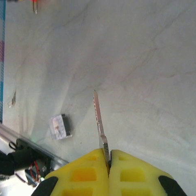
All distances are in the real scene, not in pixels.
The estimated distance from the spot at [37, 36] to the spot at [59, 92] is 0.203 meters.
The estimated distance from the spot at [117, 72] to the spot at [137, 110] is 0.084 meters.
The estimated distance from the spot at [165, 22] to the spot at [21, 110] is 0.530 meters.
